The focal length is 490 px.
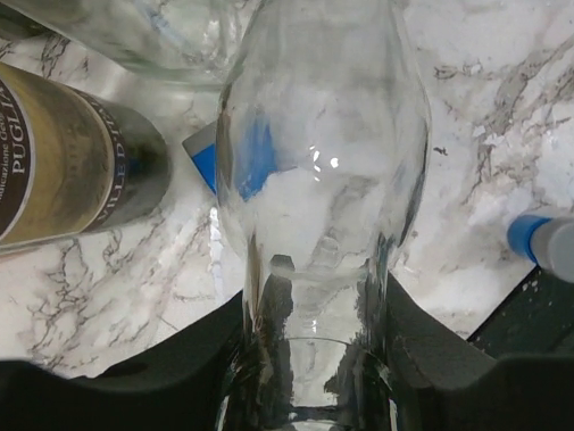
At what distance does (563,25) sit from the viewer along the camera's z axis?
0.916 feet

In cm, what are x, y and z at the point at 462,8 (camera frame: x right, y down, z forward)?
(10.6, -12.5, 28.5)

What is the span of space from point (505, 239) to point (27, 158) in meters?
0.25

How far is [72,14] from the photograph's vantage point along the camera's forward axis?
6.70 inches

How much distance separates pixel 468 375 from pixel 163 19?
0.18 m

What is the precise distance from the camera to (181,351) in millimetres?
84

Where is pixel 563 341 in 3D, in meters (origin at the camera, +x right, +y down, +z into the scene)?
(0.173, 0.080, 0.290)

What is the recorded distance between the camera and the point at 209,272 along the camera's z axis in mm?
312

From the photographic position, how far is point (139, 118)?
0.28 meters

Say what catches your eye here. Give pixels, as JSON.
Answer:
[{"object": "upright clear glass bottle", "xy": [321, 162]}]

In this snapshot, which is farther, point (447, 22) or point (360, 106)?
point (447, 22)

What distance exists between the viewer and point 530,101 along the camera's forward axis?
0.933ft

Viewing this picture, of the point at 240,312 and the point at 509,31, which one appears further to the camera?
the point at 509,31

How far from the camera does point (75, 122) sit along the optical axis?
0.650 feet

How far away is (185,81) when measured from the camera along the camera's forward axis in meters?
0.28

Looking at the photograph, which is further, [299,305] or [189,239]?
[189,239]

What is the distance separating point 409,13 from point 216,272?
0.646 ft

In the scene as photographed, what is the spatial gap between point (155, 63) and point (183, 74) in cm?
3.1
